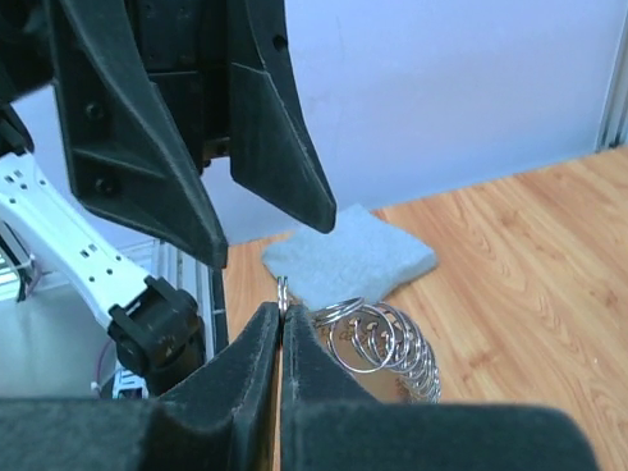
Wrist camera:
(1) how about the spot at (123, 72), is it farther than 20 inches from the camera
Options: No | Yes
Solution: No
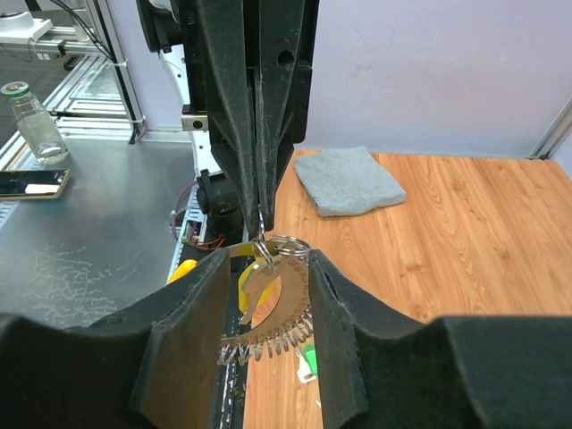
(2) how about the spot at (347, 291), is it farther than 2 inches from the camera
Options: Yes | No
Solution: Yes
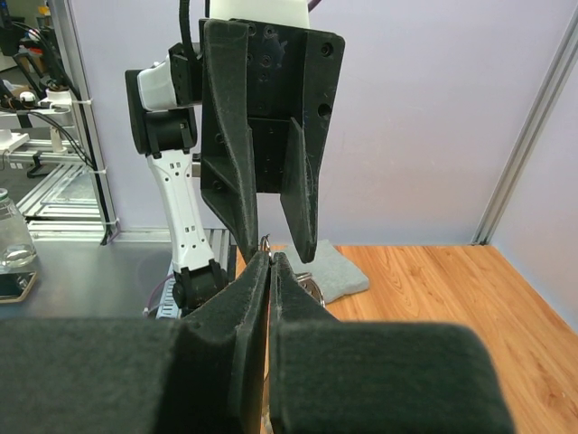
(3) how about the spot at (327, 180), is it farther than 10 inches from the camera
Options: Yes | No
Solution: Yes
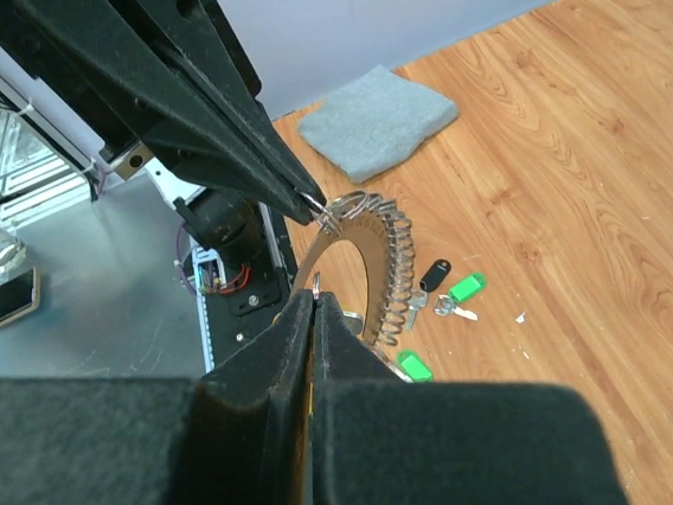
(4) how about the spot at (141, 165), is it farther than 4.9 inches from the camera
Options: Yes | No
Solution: Yes
